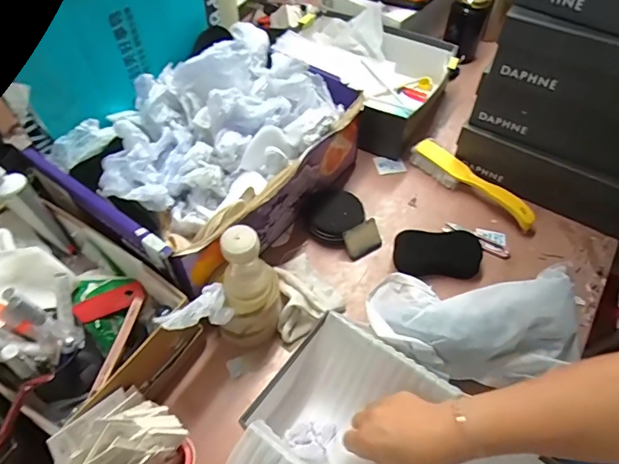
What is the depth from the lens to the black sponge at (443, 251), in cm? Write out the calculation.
Edge pixels: (392, 254), (482, 255)
True span across the line of sight ≈ 13.4 cm
Span in pixels = sqrt((482 - 392)^2 + (255 - 254)^2) = 90 px
Focal length ≈ 460 px
Distance from the camera = focal length * true span / span in pixels = 460 * 13.4 / 90 = 68.5 cm
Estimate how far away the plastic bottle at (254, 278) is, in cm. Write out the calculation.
Edge pixels: (249, 226), (250, 347)
True span across the line of sight ≈ 14.6 cm
Span in pixels = sqrt((250 - 249)^2 + (347 - 226)^2) = 121 px
Distance from the camera = focal length * true span / span in pixels = 460 * 14.6 / 121 = 55.5 cm
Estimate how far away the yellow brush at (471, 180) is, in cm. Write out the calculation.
Edge pixels: (418, 142), (533, 224)
True span across the line of sight ≈ 23.4 cm
Span in pixels = sqrt((533 - 418)^2 + (224 - 142)^2) = 141 px
Distance from the camera = focal length * true span / span in pixels = 460 * 23.4 / 141 = 76.3 cm
